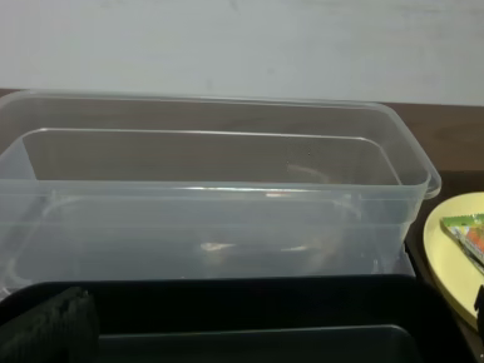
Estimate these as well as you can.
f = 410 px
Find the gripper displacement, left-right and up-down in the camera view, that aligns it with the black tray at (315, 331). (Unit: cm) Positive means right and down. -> [2, 15]
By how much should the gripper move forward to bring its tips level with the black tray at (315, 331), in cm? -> 12
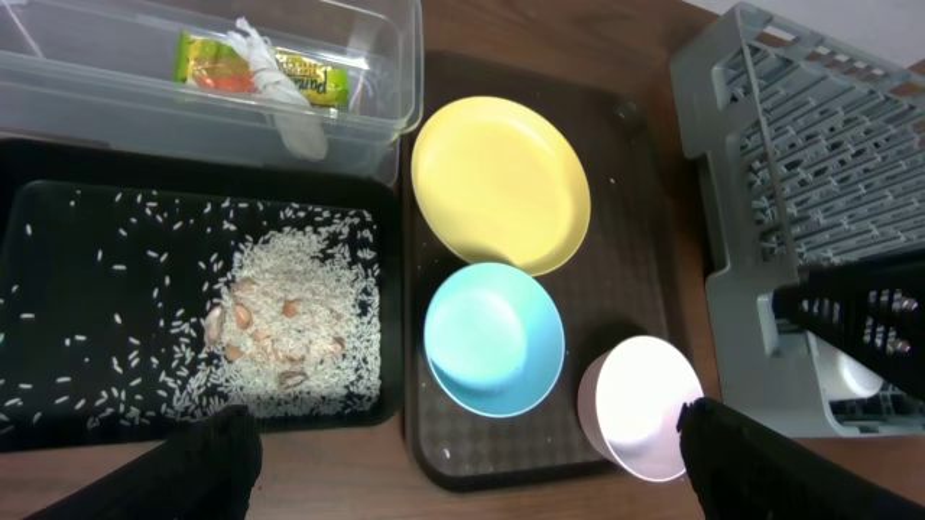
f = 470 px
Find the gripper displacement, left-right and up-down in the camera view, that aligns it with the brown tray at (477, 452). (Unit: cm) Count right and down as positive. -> [1, 23]
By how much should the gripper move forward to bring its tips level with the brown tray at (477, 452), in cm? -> 20
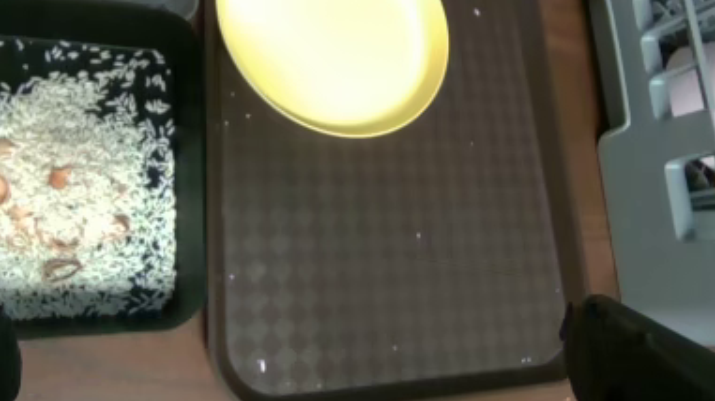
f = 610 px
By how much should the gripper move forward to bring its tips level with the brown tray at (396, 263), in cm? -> 26
